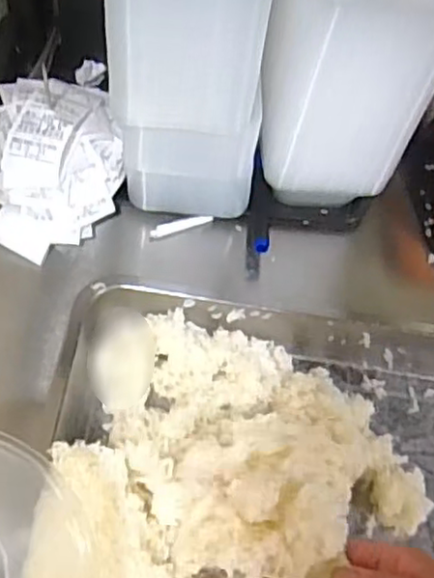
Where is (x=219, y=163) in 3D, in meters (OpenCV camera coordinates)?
(0.002, -0.111, 0.593)

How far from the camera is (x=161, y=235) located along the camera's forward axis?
652 mm

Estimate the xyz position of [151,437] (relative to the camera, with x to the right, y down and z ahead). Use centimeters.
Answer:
(-5.0, 11.2, 51.6)

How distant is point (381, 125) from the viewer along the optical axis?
591 mm

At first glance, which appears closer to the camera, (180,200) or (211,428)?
(211,428)

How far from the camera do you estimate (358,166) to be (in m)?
0.62

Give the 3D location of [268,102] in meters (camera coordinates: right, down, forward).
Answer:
(0.047, -0.173, 0.619)

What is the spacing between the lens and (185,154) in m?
0.58

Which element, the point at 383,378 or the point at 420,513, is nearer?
the point at 420,513

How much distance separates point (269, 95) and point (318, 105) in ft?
0.17

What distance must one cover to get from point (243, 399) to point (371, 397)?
0.380ft

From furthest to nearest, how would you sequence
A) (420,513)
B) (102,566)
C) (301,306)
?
(301,306) > (420,513) > (102,566)

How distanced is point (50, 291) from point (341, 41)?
0.34m

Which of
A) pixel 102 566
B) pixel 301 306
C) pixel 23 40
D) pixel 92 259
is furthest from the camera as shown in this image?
pixel 301 306

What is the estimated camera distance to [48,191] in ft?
1.98

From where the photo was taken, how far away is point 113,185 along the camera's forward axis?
24.64 inches

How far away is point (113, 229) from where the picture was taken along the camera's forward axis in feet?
2.12

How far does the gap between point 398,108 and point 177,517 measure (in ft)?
1.24

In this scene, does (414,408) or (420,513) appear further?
(414,408)

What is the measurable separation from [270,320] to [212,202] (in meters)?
0.13

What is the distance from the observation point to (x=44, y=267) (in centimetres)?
62.1

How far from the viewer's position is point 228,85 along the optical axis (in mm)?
515
